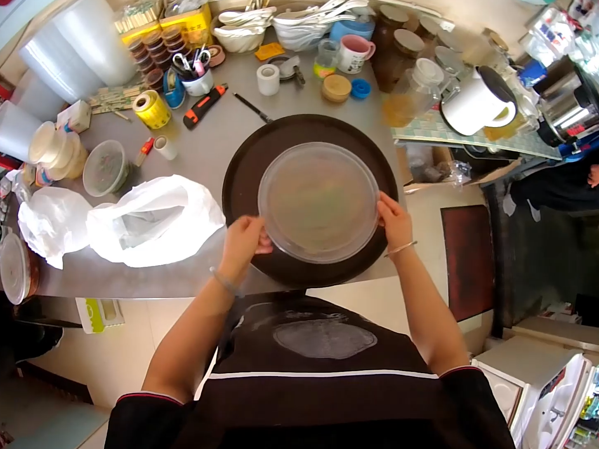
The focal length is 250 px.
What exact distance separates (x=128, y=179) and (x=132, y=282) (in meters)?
0.268

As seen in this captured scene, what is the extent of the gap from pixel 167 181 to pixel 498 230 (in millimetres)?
1809

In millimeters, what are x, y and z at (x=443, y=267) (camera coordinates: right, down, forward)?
(873, 251, 1347)

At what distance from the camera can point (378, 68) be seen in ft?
2.086

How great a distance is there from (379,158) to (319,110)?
220 millimetres

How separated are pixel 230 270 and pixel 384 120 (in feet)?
1.758

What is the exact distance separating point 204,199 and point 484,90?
0.750 m

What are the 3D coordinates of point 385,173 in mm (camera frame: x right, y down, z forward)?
(204, -121, 570)

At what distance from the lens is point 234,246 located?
394mm

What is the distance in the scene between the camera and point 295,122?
55.4 centimetres

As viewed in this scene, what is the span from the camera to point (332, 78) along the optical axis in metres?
0.576

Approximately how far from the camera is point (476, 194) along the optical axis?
4.615 ft

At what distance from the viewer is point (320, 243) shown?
47.5cm

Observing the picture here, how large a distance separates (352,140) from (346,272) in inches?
11.84

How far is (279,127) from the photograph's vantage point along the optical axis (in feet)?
1.804

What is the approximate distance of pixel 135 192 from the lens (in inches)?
16.38

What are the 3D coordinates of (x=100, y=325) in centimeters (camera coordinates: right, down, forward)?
(-99.7, 50.1, 90.0)

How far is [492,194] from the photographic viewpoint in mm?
1285
